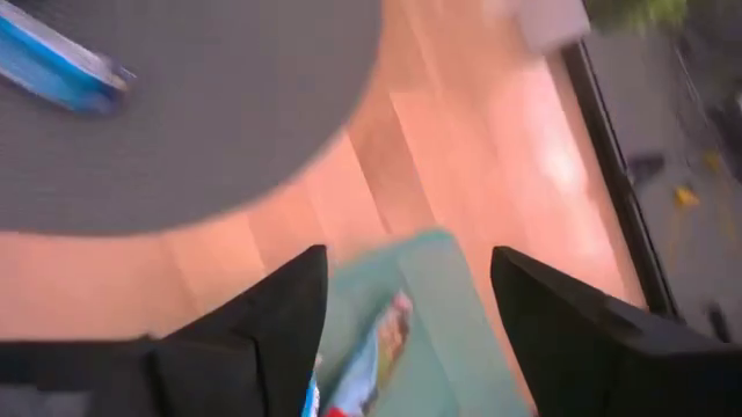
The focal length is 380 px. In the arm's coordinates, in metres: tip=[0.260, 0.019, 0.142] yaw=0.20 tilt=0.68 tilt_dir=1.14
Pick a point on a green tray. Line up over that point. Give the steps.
Green tray: pixel (446, 302)
Going straight down, the gripper lands at: (280, 272)
Error right in the picture ≈ 0.142 m
Error up in the picture ≈ -0.024 m
Picture right, in the arm's axes = (cos(yaw), sin(yaw)) = (cos(0.20), sin(0.20)) = (0.980, 0.199)
Picture up, in the arm's axes = (-sin(yaw), cos(yaw)) = (-0.199, 0.980)
Move = error right × picture right + error up × picture up = 0.142 × (0.980, 0.199) + (-0.024) × (-0.199, 0.980) = (0.144, 0.005) m
New position = tip + move = (0.260, 0.019) + (0.144, 0.005) = (0.404, 0.024) m
Length of the move = √(0.144² + 0.005²) = 0.144 m
Lined up to begin with (within 0.02 m)? 0.144 ≥ 0.02, so no
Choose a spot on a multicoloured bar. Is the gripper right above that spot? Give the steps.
Multicoloured bar: pixel (373, 355)
Going straight down, the gripper lands at: (280, 272)
Error right in the picture ≈ 0.066 m
Error up in the picture ≈ -0.056 m
Picture right, in the arm's axes = (cos(yaw), sin(yaw)) = (cos(0.20), sin(0.20)) = (0.980, 0.199)
Picture up, in the arm's axes = (-sin(yaw), cos(yaw)) = (-0.199, 0.980)
Move = error right × picture right + error up × picture up = 0.066 × (0.980, 0.199) + (-0.056) × (-0.199, 0.980) = (0.076, -0.042) m
New position = tip + move = (0.260, 0.019) + (0.076, -0.042) = (0.336, -0.023) m
Length of the move = √(0.076² + (-0.042)²) = 0.087 m
Lined up (within 0.02 m)? 0.087 ≥ 0.02, so no
